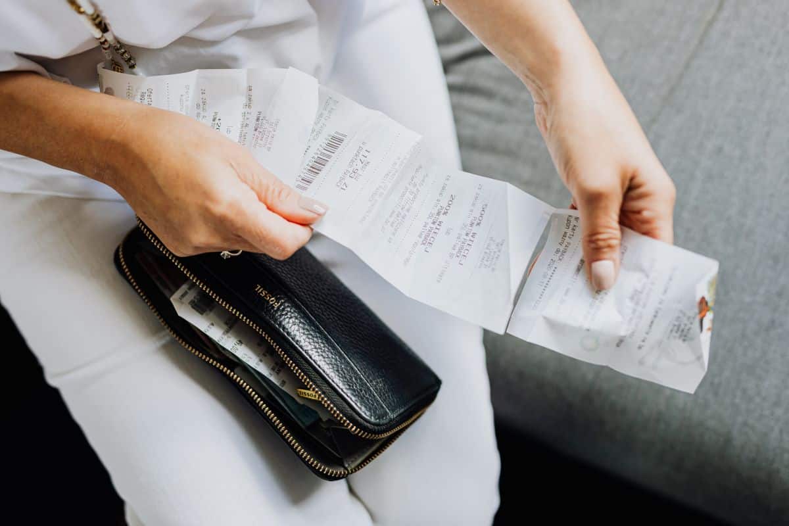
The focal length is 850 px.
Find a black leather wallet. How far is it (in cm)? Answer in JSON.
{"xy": [302, 340], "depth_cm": 46.9}
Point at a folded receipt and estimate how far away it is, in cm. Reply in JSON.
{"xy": [454, 224], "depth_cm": 44.7}
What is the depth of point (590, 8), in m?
0.658
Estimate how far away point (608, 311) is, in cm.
41.7
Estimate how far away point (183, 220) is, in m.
0.425
